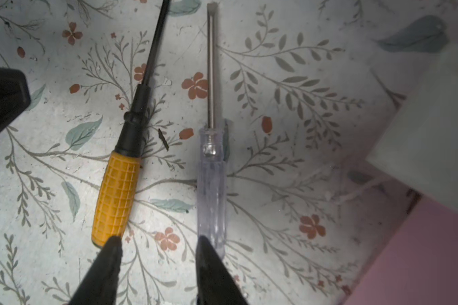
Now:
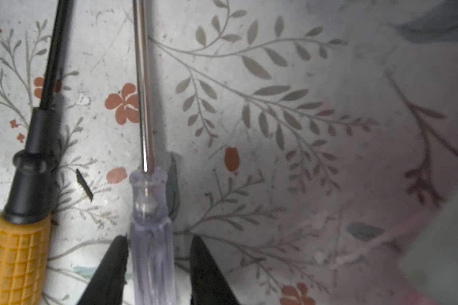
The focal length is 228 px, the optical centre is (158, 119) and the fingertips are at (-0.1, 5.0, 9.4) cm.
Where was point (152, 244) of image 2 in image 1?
[213, 174]
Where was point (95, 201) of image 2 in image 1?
[170, 151]
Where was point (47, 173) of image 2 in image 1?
[142, 128]
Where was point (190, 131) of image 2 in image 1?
[239, 104]
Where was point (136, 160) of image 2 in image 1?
[201, 123]
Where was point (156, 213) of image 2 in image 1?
[216, 154]
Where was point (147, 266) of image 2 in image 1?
[209, 190]
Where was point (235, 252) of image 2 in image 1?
[268, 190]
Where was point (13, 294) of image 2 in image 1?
[120, 202]
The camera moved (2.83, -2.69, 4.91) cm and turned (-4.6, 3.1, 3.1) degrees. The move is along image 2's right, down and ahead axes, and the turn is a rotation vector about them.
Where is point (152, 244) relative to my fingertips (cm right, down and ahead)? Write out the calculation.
Match in image 1: (213, 174)
Lens distortion: small
With the camera's turn undone = (213, 174) rotated by (4.6, -3.1, -3.1) degrees = (202, 152)
Parallax in y = 152 - 244 = -92 px
Pixels from centre = 152 - 119 = 33 px
Depth = (focal length × move down - pixels from centre × move ahead) / parallax = (228 × (-2.69) - 33 × 4.91) / (-92) = (-613.32 - 162.03) / (-92) = -775.35 / (-92) = 8.4 cm
Right of the camera ≈ -0.2 cm
Down from the camera ≈ 4.3 cm
Offset = (right, down, depth) - fingertips = (-0.2, 4.3, 8.4) - (-0.1, 5.0, 9.4) = (-0.1, -0.7, -1.0) cm
Between the fingers? maybe
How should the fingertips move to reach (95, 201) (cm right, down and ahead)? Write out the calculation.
Match in image 1: (170, 151)
Lens distortion: small
With the camera's turn undone = (170, 151) rotated by (4.6, -3.1, -3.1) degrees = (159, 132)
Parallax in y = 132 - 201 = -69 px
Pixels from centre = 132 - 119 = 13 px
Depth = (focal length × move down - pixels from centre × move ahead) / parallax = (228 × (-2.69) - 13 × 4.91) / (-69) = (-613.32 - 63.83) / (-69) = -677.15 / (-69) = 9.8 cm
Right of the camera ≈ -2.7 cm
Down from the camera ≈ 3.3 cm
Offset = (right, down, depth) - fingertips = (-2.7, 3.3, 9.8) - (-0.1, 5.0, 9.4) = (-2.6, -1.7, 0.4) cm
Between the fingers? maybe
